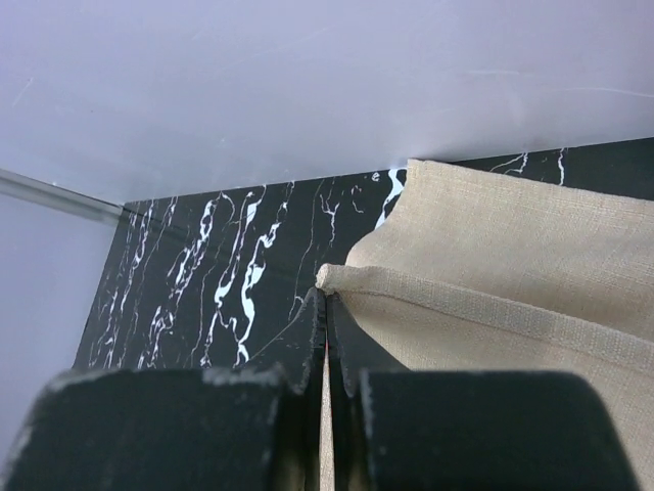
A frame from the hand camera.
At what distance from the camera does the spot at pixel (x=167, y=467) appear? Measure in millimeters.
30 mm.
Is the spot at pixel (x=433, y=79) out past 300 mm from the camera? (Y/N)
N
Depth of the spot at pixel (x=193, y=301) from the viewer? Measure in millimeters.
381 mm, roughly.
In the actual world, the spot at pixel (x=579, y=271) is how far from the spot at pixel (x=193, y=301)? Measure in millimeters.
~322 mm
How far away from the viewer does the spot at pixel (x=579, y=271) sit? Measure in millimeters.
About 160 mm from the camera.
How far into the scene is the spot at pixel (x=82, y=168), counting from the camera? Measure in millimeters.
The depth is 435 mm.
